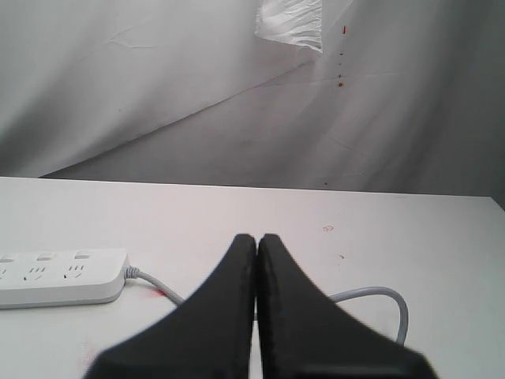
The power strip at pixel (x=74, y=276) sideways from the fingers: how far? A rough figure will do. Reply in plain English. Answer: To be in line with the power strip at pixel (x=74, y=276), the fingertips should slide 19 centimetres left.
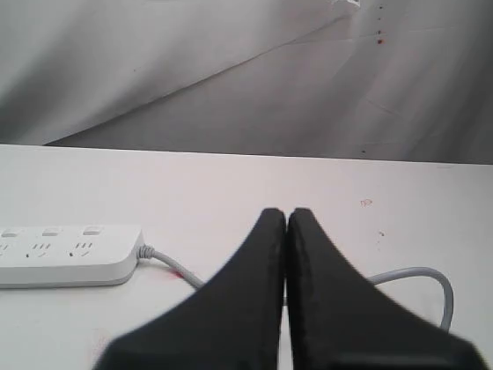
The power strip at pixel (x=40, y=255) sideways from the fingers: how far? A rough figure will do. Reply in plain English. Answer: To be in line with the power strip at pixel (x=40, y=255), the fingertips should slide 23 centimetres left.
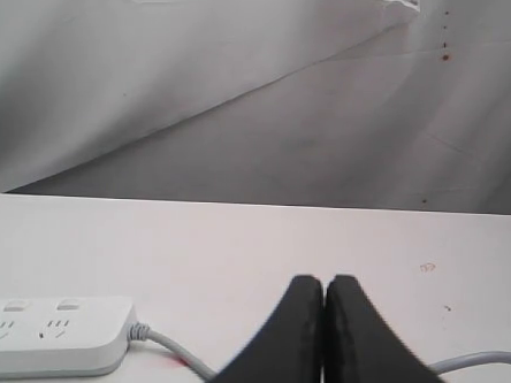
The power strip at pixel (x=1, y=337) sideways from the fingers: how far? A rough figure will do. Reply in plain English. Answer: To be in line with the power strip at pixel (x=1, y=337), the fingertips should slide 23 centimetres left.
